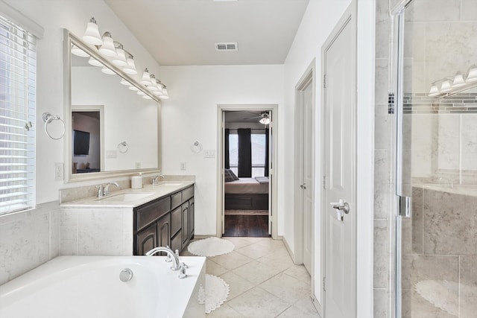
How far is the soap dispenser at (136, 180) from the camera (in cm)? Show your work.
Edges: (139, 172), (139, 189)
Actual size ≈ 19.4 cm
Apparent size = 189 − 172 = 17 px
Focal length ≈ 230 px
Depth = focal length × actual size / apparent size = 230 × 19.4 / 17 = 262.5 cm
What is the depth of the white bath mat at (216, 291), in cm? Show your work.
Edges: (219, 277), (207, 313)
Actual size ≈ 35.4 cm
Apparent size = √((219 − 207)² + (313 − 277)²) = 38 px
Depth = focal length × actual size / apparent size = 230 × 35.4 / 38 = 214.3 cm
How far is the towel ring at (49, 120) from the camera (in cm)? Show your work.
Edges: (53, 114), (53, 140)
Actual size ≈ 17.2 cm
Apparent size = 140 − 114 = 26 px
Depth = focal length × actual size / apparent size = 230 × 17.2 / 26 = 152.2 cm
